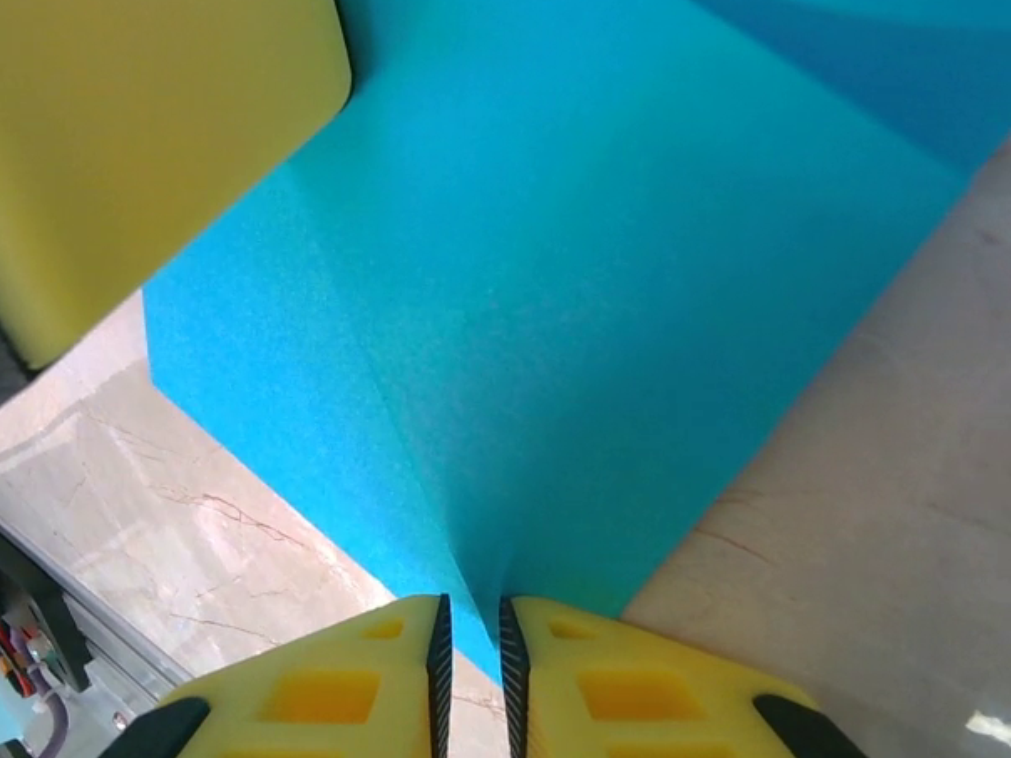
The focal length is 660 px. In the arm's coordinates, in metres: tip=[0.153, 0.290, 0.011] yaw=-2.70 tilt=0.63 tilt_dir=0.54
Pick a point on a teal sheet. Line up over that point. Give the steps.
Teal sheet: pixel (514, 317)
Going straight down, the gripper lands at: (490, 613)
Gap right in the image ≈ 0.003 m
Gap up in the image ≈ 0.047 m
Image right, in the arm's axes = (cos(yaw), sin(yaw)) = (cos(-2.70), sin(-2.70)) = (-0.904, -0.427)
Image up, in the arm's axes = (-sin(yaw), cos(yaw)) = (0.427, -0.904)
Move = gap right × image right + gap up × image up = 0.003 × (-0.904, -0.427) + 0.047 × (0.427, -0.904) = (0.017, -0.044) m
New position = tip + move = (0.153, 0.290) + (0.017, -0.044) = (0.170, 0.246) m
Length of the move = √(0.017² + (-0.044)²) = 0.047 m
Already lined up (within 0.02 m)? 0.047 ≥ 0.02, so no
